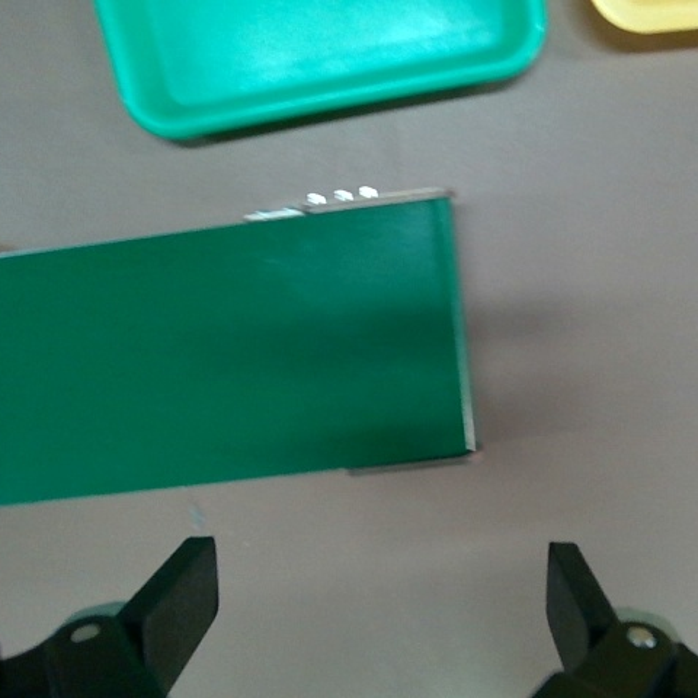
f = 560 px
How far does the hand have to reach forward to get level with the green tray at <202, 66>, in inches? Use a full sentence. The approach depth from the fingertips to the green tray at <202, 66> is about 8.3 in.
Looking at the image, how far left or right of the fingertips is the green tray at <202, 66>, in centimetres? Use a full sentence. For the fingers to line up with the green tray at <202, 66>, the hand should shift 12.5 cm left.
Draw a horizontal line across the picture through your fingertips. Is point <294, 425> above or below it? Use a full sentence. Point <294, 425> appears above the fingertips in the picture.
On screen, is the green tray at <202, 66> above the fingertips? Yes.
